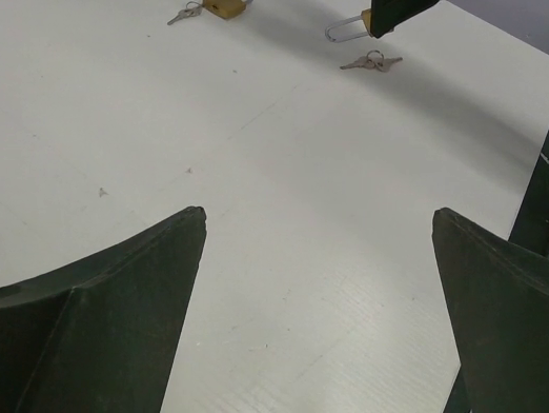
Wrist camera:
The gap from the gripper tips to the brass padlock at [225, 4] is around 37.6 centimeters.
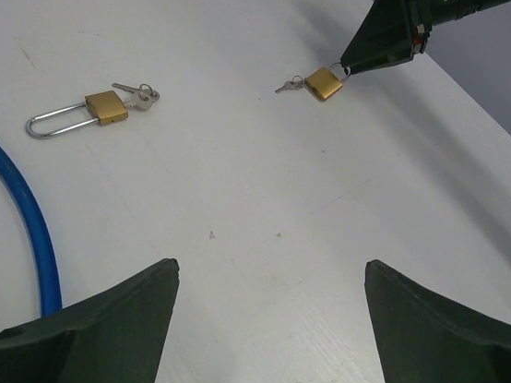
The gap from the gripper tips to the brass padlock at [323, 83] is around 36.5 centimeters.
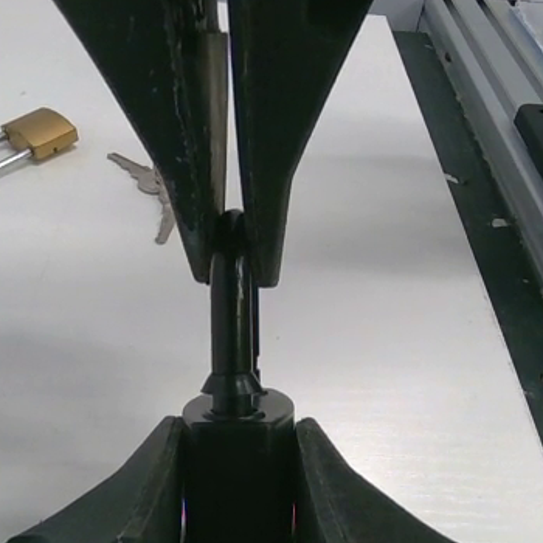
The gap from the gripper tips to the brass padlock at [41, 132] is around 22.6 centimeters.
